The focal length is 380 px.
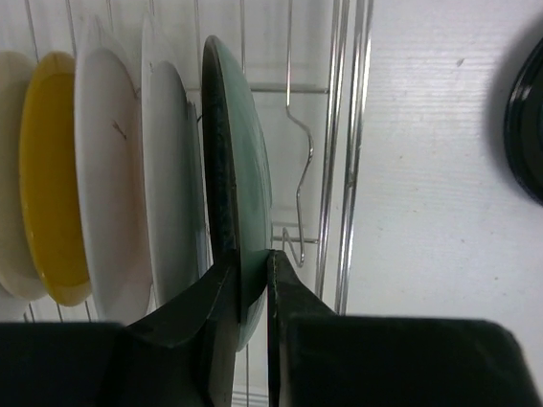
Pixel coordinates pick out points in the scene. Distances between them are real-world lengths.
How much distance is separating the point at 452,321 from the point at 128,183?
141 millimetres

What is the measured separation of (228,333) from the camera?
10.8 cm

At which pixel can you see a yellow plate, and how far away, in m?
(54, 173), 0.169 m

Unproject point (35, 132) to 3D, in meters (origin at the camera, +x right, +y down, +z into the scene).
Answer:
(-0.104, -0.031, 0.162)

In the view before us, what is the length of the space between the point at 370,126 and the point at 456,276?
0.14 m

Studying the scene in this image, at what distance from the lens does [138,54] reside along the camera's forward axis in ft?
0.90

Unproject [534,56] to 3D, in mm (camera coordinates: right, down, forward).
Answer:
(158, -88, 229)

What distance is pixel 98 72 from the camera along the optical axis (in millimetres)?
143

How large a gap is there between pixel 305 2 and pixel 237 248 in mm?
192

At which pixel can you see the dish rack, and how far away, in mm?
(350, 125), 272 mm

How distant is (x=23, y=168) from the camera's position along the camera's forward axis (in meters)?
0.16

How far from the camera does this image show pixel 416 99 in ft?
0.85

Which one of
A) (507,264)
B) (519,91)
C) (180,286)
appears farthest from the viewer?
(507,264)

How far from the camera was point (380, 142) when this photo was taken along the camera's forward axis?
10.75 inches

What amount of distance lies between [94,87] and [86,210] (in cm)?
4.7

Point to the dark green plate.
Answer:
(239, 154)

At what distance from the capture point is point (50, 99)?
173 millimetres

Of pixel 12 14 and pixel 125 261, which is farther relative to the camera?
pixel 12 14

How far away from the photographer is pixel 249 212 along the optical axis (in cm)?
13.6

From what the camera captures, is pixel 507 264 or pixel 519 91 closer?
pixel 519 91
